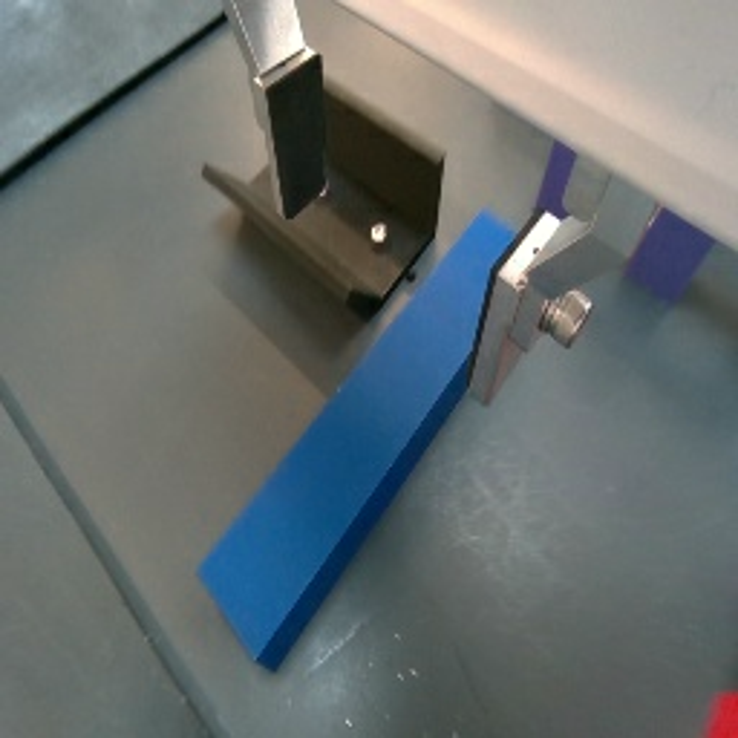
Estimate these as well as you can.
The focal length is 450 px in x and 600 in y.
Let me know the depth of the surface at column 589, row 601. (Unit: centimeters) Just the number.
20.2
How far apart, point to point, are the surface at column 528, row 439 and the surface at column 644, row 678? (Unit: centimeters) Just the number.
9.0
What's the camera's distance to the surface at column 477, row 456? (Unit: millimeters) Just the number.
232
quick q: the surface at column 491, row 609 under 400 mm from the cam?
Yes.
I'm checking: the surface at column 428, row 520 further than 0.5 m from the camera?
No.
